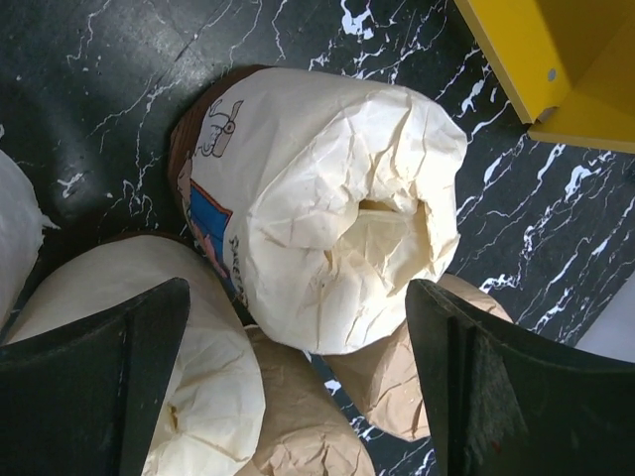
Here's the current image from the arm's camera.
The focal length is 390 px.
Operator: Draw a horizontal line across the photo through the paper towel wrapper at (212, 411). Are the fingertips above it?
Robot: Yep
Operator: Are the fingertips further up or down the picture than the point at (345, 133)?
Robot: Down
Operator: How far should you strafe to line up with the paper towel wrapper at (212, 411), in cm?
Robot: Left: 3.7 cm
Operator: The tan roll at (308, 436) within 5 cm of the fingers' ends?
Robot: Nope
